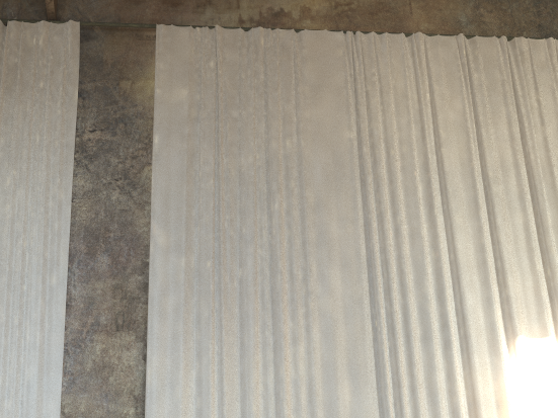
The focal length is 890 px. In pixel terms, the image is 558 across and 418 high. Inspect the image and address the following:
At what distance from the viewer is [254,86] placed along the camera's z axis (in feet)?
37.6

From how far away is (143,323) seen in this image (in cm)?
992

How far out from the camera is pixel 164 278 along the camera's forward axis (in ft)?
32.9

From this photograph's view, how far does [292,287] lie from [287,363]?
3.06ft

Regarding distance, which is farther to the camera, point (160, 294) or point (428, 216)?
point (428, 216)

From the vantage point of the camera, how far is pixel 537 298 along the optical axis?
34.8 feet

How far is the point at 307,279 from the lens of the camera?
1027 centimetres

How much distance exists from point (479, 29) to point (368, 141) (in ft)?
8.61

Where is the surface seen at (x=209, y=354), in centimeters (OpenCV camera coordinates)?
(-76, 160, 964)

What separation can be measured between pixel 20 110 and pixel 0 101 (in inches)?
10.7

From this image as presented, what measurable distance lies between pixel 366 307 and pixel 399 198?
4.91 ft

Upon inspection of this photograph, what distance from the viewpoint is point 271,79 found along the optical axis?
11.5 metres

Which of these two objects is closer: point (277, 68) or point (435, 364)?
point (435, 364)

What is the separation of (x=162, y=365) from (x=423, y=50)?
5.52 meters

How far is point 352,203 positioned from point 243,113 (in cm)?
177

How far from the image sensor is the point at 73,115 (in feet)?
35.6

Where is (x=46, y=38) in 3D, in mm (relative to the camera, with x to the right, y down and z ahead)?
(-2970, -2166, 11300)

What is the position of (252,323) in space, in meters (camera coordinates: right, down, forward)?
(-0.30, 1.28, 9.89)

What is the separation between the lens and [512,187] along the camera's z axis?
37.0ft

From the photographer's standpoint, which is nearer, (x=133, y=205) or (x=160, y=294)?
(x=160, y=294)

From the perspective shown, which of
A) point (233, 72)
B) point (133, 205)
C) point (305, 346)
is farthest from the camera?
point (233, 72)

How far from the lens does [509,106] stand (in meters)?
11.8

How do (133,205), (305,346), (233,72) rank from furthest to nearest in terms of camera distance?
(233,72) → (133,205) → (305,346)
